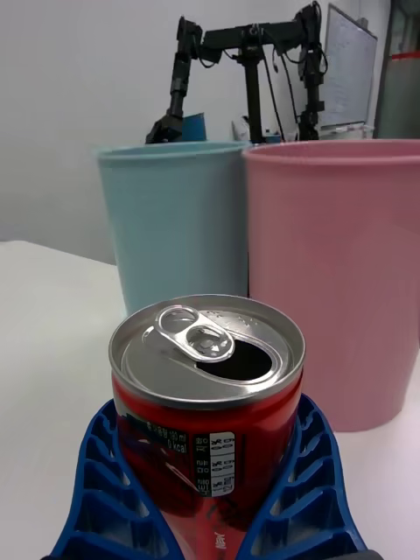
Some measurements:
Where along the depth axis is the pink bin at [336, 280], counting from the camera?
Answer:
23.1cm
Where along the depth axis is the spot at pixel [195, 258], counting from the camera?
Answer:
33.4cm
Where along the depth axis is the spot at pixel [267, 112], counting from the camera?
Answer:
266.4cm
